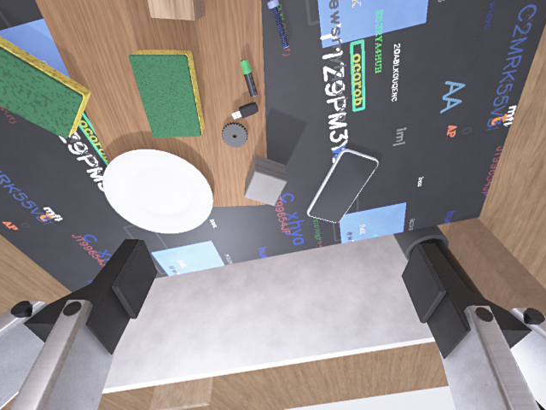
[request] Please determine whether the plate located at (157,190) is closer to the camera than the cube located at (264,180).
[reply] No.
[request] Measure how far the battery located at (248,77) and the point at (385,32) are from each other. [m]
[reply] 0.178 m.
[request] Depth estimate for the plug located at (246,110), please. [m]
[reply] 0.371 m.
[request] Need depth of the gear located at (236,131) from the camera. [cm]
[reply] 39.4 cm.
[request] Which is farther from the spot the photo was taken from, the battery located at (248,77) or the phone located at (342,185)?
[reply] The phone.
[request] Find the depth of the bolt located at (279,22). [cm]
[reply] 31.3 cm.
